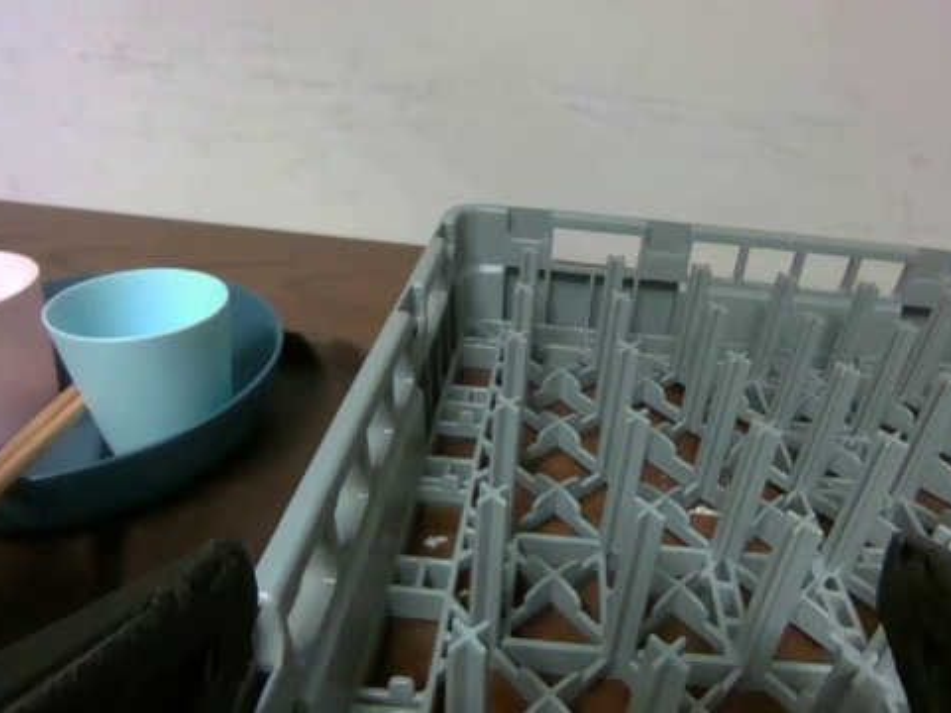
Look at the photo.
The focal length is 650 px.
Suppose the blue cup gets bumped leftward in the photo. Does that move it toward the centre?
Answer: No
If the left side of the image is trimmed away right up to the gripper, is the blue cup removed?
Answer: Yes
